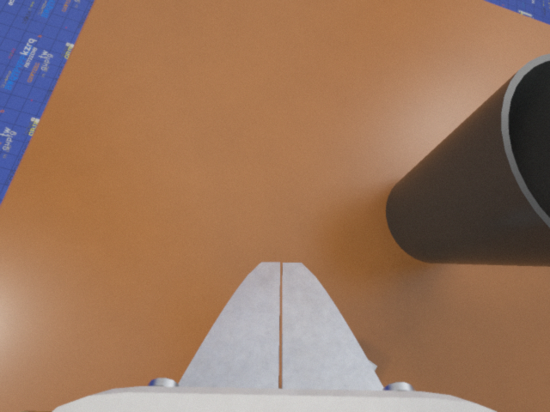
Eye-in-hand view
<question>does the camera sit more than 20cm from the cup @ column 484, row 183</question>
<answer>nope</answer>
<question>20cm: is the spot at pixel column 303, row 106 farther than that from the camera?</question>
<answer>yep</answer>
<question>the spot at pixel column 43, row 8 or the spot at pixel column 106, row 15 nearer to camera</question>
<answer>spot at pixel column 106, row 15</answer>
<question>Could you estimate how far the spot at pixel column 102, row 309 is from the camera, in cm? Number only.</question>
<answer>19.2</answer>
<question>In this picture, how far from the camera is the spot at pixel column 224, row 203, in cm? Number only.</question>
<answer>22.0</answer>
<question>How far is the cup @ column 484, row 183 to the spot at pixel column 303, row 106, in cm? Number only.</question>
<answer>13.9</answer>
